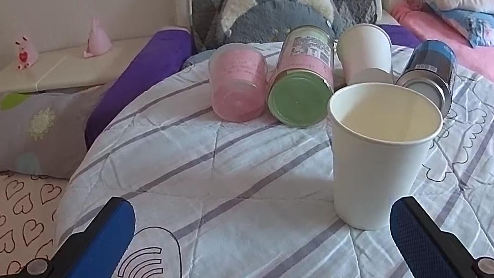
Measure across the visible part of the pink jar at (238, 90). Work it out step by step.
True size ~ 8.8 cm
Endpoints: (237, 43), (239, 122)
Apparent size = sqrt((239 - 237)**2 + (122 - 43)**2) = 79 px
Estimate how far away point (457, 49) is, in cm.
83.9
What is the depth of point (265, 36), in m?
0.934
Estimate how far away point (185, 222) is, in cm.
21.7
